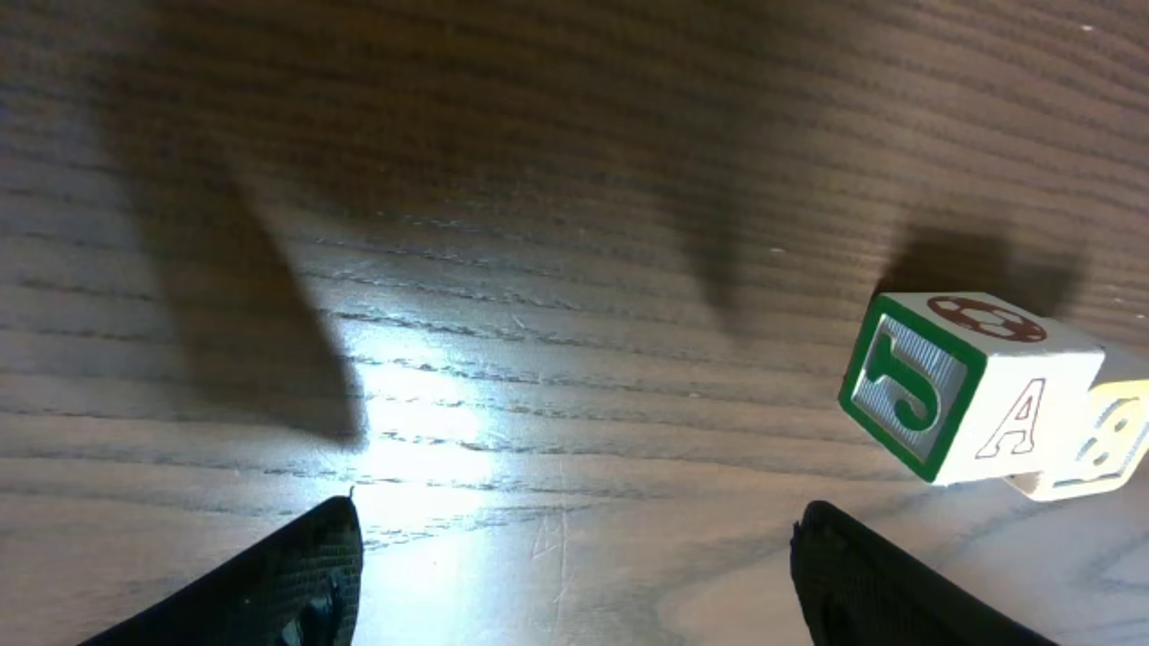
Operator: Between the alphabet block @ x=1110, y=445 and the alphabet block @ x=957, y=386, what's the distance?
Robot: around 5 cm
